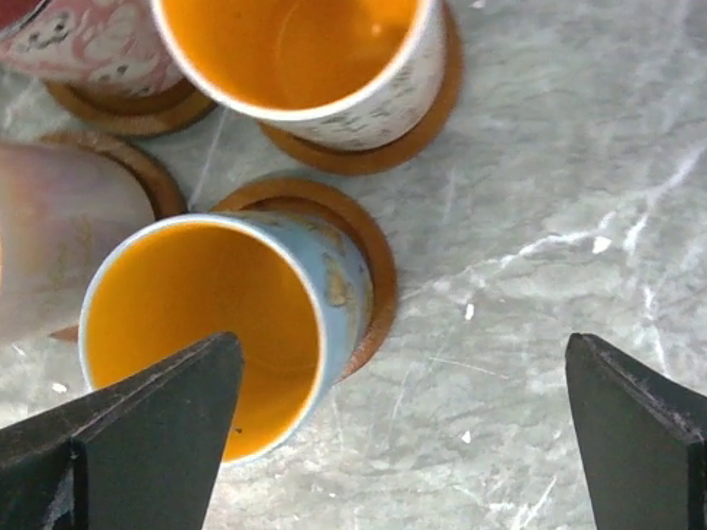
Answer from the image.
Along the viewing direction, how far away is the spot at (171, 327) (centimeters)? Leave out the unit.
26.1

Measure how far the spot at (319, 149) and the spot at (349, 417) are from each other. I need it in centimeters. Leave out the unit.
14.0

What depth would a depth sensor at the camera report for the spot at (493, 38) (centimeters)? Leave out the unit.
30.5

Next: the spot at (349, 417) or the spot at (109, 514), which is closer to the camera?
spot at (109, 514)

Range to the spot at (319, 149) (centimeters)? Leave out the unit.
31.1

distance from camera to the spot at (55, 128) (centimeters)? Leave out the unit.
34.6

What's the straight distance from the spot at (109, 514) over to the spot at (55, 128) (centimeters)? Leave out the unit.
30.0

